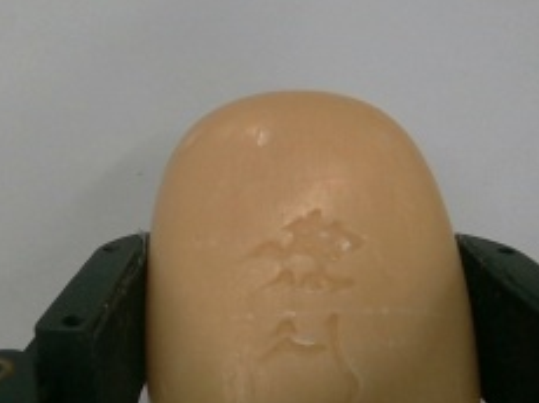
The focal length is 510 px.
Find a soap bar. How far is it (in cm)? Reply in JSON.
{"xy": [315, 385], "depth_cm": 7.0}
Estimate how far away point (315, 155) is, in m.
0.081
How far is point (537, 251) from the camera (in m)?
0.145
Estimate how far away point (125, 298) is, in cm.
7.7
